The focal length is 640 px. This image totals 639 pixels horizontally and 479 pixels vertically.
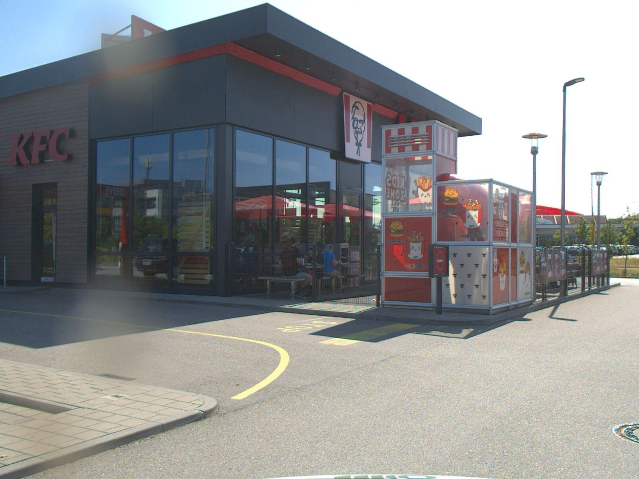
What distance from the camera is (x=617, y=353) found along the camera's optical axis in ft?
29.3

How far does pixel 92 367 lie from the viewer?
25.7 ft

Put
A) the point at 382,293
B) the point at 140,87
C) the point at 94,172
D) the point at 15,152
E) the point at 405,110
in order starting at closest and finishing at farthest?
the point at 382,293, the point at 140,87, the point at 94,172, the point at 15,152, the point at 405,110

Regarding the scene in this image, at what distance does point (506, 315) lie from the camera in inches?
494

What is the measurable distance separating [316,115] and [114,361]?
1237 cm

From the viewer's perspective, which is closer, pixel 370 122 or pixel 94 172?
pixel 94 172

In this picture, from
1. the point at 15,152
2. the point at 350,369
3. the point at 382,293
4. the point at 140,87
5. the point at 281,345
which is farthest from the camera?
the point at 15,152

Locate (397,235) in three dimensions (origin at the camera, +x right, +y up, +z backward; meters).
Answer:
(1.66, 0.07, -13.65)

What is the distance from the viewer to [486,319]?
11711 millimetres

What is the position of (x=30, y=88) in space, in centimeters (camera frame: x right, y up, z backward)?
(-875, 437, -1996)

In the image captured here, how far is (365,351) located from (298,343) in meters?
1.11

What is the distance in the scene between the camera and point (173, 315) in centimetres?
1264

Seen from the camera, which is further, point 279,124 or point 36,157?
point 36,157

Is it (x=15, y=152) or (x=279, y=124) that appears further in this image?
(x=15, y=152)

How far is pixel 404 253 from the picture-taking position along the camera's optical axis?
44.3ft

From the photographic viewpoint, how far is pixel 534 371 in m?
7.65

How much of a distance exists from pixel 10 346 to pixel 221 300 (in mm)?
5938

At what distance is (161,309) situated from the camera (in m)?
13.7

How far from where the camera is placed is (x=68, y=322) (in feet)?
38.3

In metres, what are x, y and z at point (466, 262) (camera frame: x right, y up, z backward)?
(2.94, -0.45, -12.75)

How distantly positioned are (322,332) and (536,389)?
439 cm

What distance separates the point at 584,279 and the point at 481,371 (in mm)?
13688

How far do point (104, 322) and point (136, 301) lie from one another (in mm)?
3939
